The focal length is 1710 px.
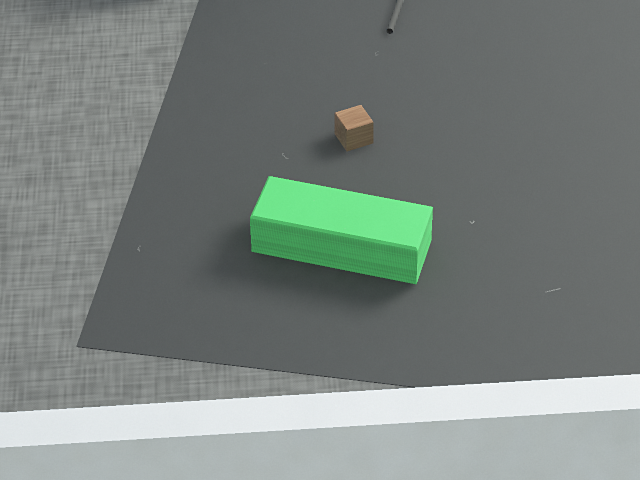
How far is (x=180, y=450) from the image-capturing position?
769 millimetres

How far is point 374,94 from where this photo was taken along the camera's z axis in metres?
1.241

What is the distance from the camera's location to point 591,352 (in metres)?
1.063

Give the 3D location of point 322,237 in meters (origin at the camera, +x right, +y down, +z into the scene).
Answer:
(0.002, -0.002, 1.098)

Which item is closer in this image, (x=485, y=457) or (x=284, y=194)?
(x=485, y=457)

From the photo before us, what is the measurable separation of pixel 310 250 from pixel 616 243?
204 millimetres

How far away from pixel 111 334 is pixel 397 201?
0.204 metres

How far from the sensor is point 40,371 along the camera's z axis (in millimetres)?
1059

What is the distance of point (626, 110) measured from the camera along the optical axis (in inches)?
48.22

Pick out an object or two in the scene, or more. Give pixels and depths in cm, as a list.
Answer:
- cube (353, 128): 118.4 cm

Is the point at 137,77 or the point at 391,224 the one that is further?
the point at 137,77

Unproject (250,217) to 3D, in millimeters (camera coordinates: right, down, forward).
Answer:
(-45, -15, 1105)

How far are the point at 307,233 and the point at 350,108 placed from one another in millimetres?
136

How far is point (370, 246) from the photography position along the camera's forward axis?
1.092 m

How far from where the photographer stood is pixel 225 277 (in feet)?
3.651

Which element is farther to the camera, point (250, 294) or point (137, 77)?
point (137, 77)

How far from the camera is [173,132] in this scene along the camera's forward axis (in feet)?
3.982

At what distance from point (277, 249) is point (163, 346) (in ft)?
0.342
